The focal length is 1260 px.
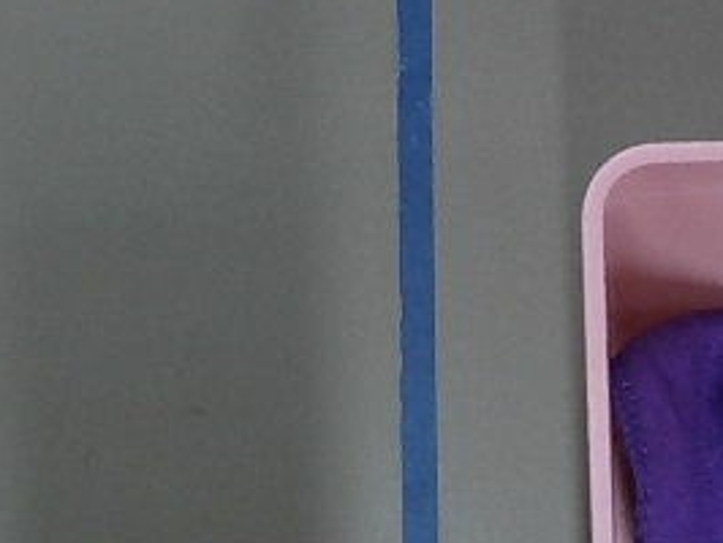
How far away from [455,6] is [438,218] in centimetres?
6.1

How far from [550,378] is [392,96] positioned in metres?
0.092

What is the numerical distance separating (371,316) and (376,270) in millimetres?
13

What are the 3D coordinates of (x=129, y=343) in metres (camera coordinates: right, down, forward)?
(-0.065, 0.020, 0.370)

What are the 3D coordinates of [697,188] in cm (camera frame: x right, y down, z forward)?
(9.3, -2.3, 34.4)

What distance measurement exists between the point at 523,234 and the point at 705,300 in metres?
0.054

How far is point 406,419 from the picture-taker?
0.363 meters

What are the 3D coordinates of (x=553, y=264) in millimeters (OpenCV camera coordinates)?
(54, -2, 355)

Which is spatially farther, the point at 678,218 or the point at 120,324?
the point at 120,324

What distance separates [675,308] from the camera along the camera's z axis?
0.347 metres

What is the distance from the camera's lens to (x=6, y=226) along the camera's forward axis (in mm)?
371

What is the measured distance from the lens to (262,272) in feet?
1.194

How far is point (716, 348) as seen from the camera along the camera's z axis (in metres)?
0.337

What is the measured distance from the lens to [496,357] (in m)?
0.359

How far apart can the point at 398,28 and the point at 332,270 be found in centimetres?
7.1

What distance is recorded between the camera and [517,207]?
13.96 inches

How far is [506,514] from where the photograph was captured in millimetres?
362

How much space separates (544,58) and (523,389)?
94mm

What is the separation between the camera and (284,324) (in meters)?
0.364
